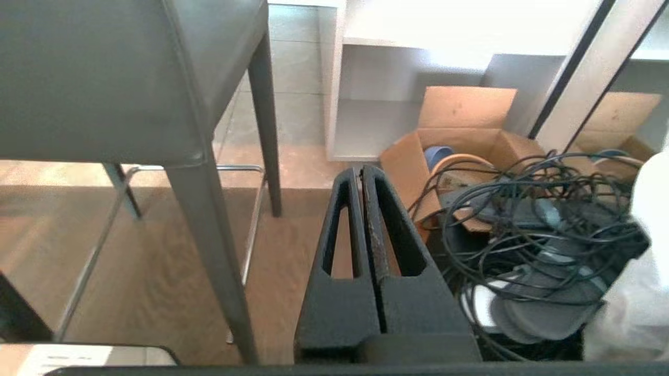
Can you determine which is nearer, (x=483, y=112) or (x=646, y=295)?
(x=646, y=295)

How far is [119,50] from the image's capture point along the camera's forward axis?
0.23 meters

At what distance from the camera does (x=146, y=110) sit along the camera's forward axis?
26.3 centimetres

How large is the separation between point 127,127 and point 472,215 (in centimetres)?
52.2

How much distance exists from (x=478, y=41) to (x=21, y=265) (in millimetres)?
1183

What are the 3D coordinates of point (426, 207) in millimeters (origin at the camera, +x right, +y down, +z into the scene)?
(191, 35, 719)

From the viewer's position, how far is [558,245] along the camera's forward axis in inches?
20.71

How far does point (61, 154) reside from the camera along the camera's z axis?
0.952 feet

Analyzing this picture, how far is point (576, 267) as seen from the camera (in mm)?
496

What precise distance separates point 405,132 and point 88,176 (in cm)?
97.5

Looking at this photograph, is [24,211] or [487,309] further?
[24,211]

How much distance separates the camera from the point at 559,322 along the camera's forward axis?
45.1 cm

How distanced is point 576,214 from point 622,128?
1.991 feet

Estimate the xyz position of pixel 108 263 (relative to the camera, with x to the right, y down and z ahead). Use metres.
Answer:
(-0.550, 0.176, 0.804)

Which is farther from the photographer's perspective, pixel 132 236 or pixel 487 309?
pixel 132 236

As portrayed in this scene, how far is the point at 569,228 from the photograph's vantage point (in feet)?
1.78

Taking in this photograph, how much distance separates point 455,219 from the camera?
0.63m

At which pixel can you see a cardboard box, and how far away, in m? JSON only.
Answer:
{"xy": [460, 135], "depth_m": 0.926}
